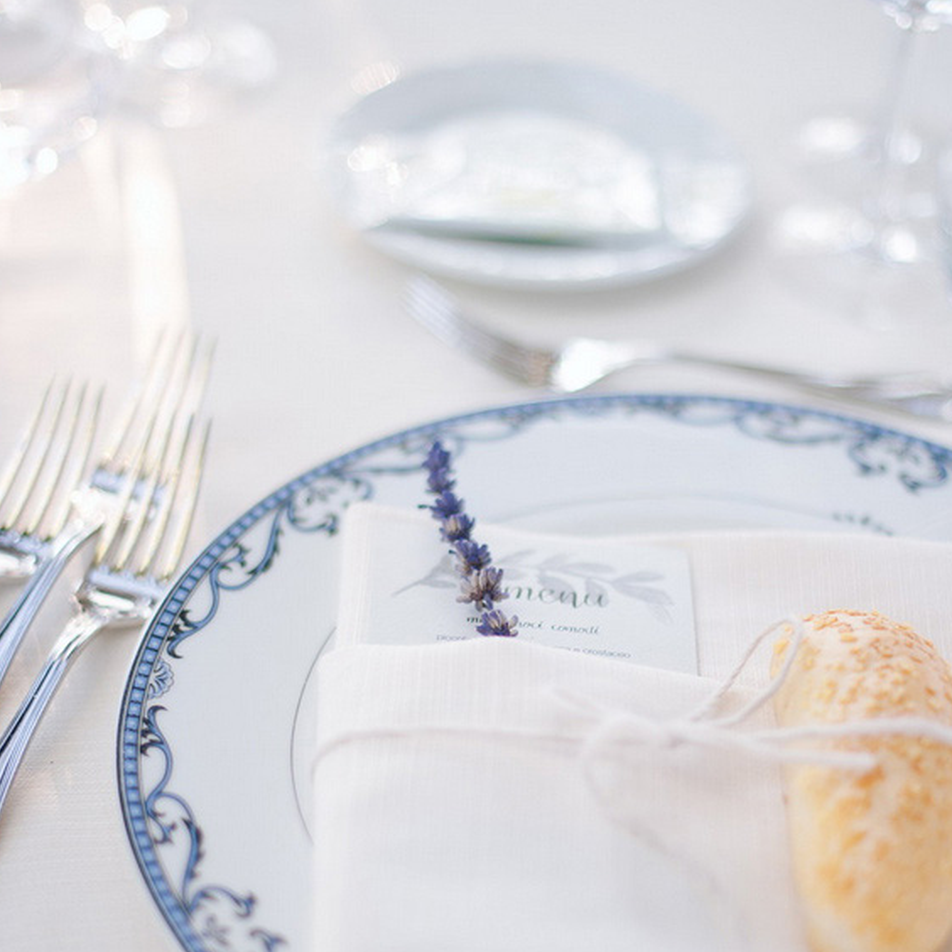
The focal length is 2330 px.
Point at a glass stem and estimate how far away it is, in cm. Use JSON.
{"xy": [895, 135], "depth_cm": 79.0}
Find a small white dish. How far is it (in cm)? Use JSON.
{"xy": [534, 178], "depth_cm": 76.7}
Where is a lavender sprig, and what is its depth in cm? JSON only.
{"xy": [465, 547], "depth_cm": 59.2}
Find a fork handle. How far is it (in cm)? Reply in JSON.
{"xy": [834, 384], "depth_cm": 70.6}
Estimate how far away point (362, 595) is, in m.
0.59
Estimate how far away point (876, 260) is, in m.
0.77
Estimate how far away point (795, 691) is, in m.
0.56
